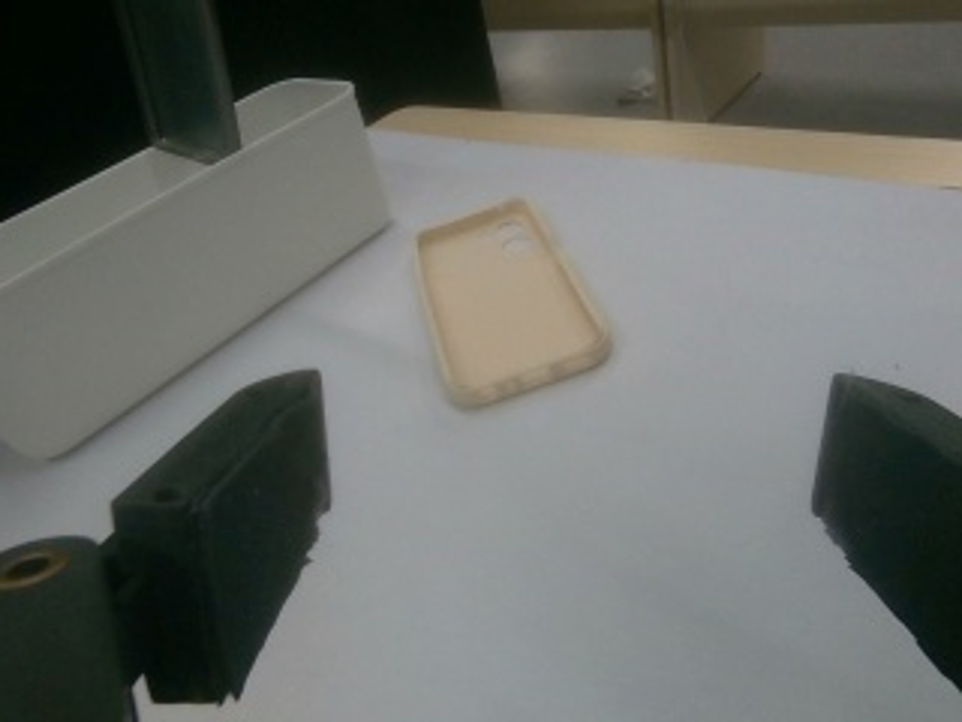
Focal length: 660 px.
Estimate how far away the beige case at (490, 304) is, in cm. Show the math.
Real size ≈ 8.5 cm
Edge pixels: (431, 326), (575, 275)
Size in pixels = sqrt((575 - 431)^2 + (326 - 275)^2) = 153 px
Distance = focal length * real size / size in pixels = 660 * 8.5 / 153 = 36.7 cm
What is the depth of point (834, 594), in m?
0.20
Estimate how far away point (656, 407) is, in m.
0.28
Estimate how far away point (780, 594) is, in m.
0.21
